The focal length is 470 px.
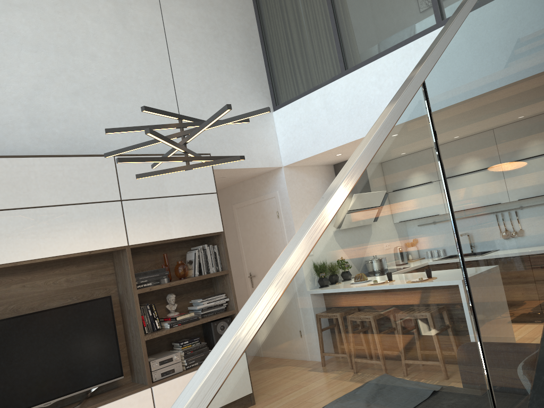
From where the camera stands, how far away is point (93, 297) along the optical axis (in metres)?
4.04

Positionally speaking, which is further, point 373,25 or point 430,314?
point 373,25

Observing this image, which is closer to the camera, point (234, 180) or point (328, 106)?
point (328, 106)

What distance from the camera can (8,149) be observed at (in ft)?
12.6

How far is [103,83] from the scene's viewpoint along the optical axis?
4.48m

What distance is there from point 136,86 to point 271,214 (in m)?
2.32

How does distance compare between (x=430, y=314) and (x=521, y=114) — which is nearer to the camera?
(x=430, y=314)

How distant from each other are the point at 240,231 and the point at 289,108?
190cm

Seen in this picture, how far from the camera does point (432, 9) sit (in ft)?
14.1

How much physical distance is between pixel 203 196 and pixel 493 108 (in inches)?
142

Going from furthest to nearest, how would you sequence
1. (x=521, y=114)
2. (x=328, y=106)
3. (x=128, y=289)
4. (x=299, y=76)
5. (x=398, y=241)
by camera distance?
(x=299, y=76), (x=328, y=106), (x=128, y=289), (x=521, y=114), (x=398, y=241)

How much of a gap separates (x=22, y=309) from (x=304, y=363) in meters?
3.69

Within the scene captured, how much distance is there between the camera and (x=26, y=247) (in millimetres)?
3467

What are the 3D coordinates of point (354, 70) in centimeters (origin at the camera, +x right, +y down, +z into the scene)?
(87, -140, 496)

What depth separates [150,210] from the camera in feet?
13.7

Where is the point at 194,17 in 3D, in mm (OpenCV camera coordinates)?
(-881, -2122, 5369)

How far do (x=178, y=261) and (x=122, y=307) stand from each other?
73 centimetres

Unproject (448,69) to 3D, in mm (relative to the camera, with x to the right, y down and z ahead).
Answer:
(402, -305, 1071)

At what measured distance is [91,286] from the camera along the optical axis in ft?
13.3

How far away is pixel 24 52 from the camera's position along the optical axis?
13.3 feet

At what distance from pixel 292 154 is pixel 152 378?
2.98 metres

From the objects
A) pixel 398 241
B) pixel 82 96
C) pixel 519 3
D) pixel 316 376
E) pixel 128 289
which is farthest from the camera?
pixel 82 96

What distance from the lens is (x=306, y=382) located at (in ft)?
2.04
